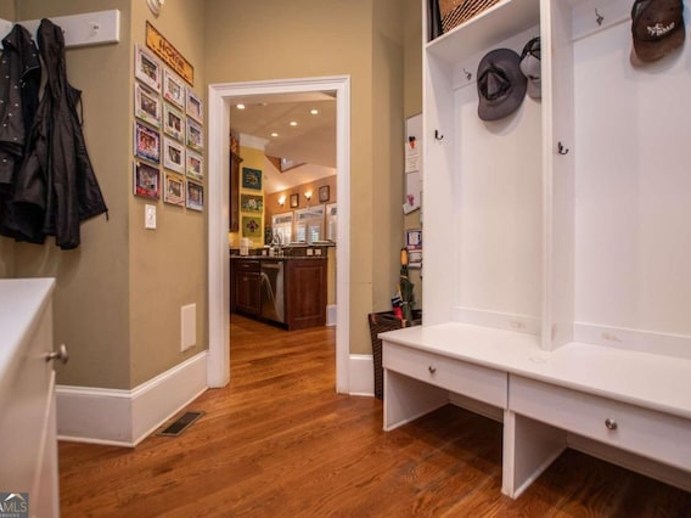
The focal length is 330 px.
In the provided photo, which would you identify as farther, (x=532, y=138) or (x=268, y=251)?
(x=268, y=251)

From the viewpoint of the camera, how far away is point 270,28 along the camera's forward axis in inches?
89.0

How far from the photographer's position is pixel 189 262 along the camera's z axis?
2141 millimetres

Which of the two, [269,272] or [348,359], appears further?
[269,272]

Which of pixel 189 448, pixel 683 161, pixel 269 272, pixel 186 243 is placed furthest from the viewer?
pixel 269 272

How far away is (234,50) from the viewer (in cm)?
228

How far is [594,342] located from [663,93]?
1.04 metres

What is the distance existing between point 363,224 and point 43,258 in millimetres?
1764

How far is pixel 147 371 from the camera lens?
177 cm

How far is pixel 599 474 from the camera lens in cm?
143

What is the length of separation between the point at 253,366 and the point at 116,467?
1325 millimetres

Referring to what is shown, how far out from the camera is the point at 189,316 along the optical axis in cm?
212

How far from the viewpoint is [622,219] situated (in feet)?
4.63

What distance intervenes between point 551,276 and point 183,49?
7.97 feet

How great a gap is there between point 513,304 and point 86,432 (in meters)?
2.28

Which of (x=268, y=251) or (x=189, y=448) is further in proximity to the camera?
(x=268, y=251)

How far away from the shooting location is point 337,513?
4.00 feet

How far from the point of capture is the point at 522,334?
1671 mm

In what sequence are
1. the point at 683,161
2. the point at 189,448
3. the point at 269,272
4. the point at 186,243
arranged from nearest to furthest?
the point at 683,161
the point at 189,448
the point at 186,243
the point at 269,272

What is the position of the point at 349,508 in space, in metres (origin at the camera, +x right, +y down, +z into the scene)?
(0.02, 0.93, 1.24)

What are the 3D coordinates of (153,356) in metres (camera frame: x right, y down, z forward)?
(-1.06, 0.54, 1.82)

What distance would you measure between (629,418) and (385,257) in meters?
1.47

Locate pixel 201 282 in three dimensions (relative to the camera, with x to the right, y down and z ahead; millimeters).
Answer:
(-992, 163, 2274)
